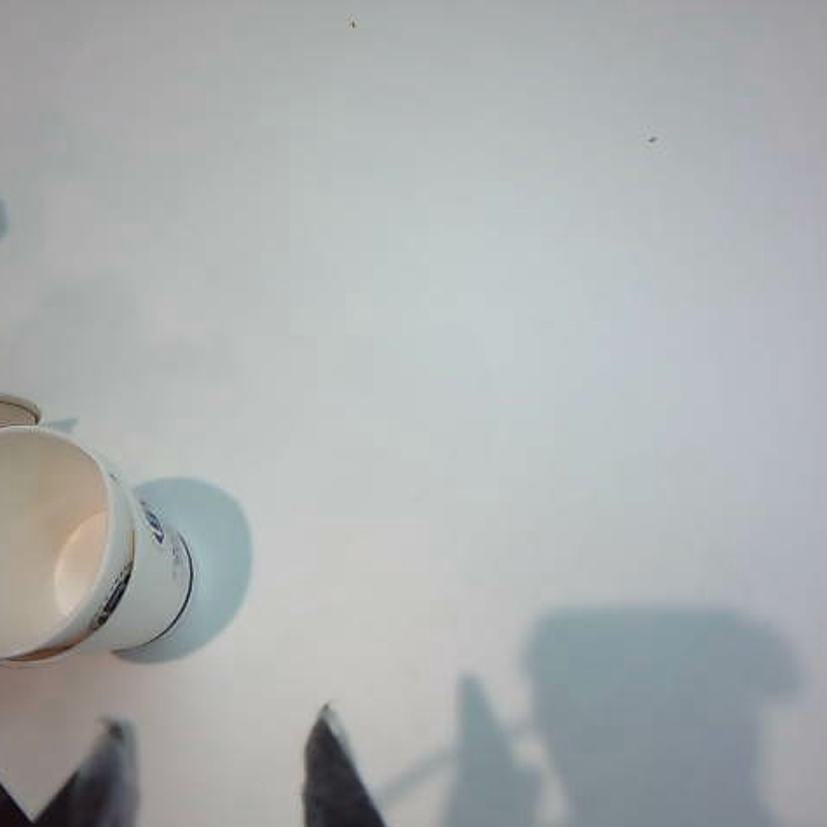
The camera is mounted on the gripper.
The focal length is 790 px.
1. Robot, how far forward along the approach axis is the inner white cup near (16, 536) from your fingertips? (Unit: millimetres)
~181 millimetres
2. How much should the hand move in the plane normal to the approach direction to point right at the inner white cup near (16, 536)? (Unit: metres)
left: 0.108 metres; down: 0.125 metres
